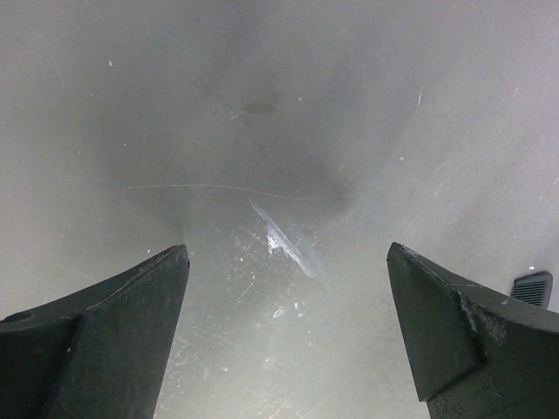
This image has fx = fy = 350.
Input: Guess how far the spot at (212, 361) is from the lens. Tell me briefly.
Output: The spot at (212, 361) sits 18.7 cm from the camera.
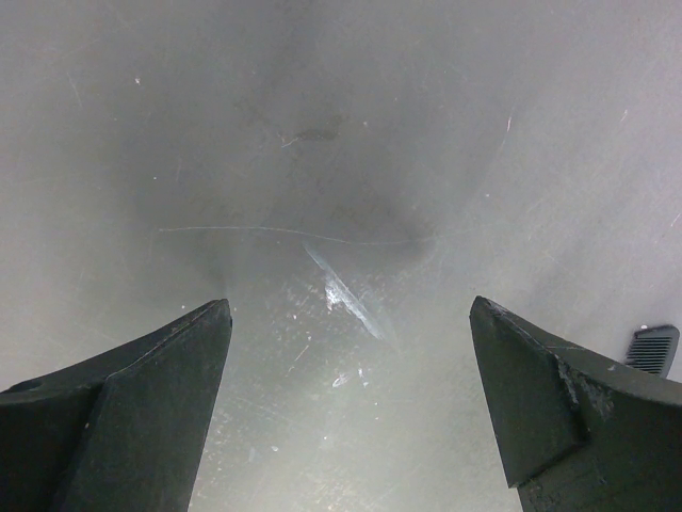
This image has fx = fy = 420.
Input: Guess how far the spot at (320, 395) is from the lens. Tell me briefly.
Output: The spot at (320, 395) sits 18.5 cm from the camera.
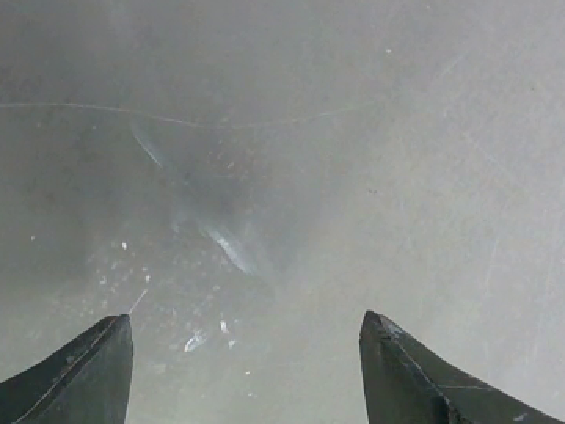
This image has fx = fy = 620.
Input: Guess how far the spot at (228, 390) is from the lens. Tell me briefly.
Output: The spot at (228, 390) sits 19.4 cm from the camera.
